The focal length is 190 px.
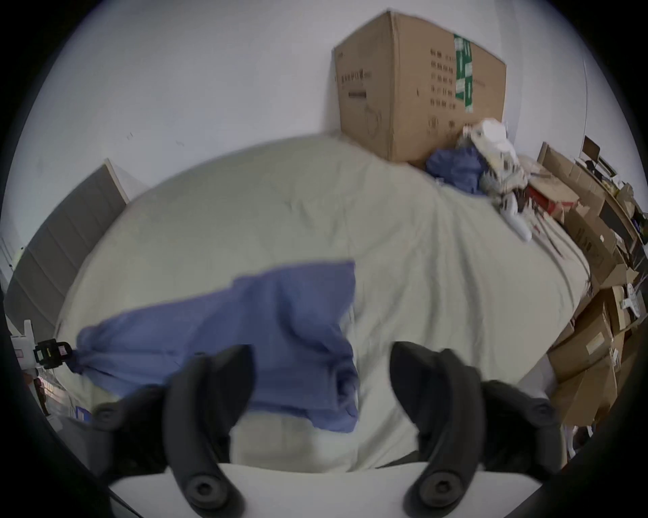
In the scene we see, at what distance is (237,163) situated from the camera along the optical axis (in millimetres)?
689

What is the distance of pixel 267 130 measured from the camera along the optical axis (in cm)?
86.7

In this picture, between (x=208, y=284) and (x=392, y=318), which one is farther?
(x=208, y=284)

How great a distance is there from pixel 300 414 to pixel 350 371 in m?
0.067

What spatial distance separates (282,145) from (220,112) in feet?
1.427

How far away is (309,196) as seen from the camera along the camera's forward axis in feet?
1.341

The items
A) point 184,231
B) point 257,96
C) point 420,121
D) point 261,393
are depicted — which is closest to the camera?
point 261,393

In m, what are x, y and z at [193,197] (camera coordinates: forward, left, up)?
(0.515, 0.429, 0.203)

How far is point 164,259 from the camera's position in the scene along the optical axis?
0.324 m

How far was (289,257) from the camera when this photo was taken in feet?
0.959

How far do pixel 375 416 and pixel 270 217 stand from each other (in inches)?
14.37

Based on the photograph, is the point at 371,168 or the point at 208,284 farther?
the point at 371,168

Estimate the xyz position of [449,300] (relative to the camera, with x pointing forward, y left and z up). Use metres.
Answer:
(0.215, -0.165, -0.054)

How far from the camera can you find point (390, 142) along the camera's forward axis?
0.497 m

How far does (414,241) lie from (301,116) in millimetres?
978

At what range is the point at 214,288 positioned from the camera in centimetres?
26.3

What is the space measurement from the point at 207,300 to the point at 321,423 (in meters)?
0.212

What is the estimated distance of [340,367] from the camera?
0.559ft

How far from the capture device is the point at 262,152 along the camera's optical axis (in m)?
0.744

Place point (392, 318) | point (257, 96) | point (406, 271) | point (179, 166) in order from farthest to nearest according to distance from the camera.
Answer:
point (179, 166) > point (257, 96) > point (406, 271) > point (392, 318)

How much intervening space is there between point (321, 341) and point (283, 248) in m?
0.169

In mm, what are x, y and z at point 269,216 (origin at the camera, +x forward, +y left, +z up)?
(373, 112, 89)

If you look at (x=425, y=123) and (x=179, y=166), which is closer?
(x=425, y=123)
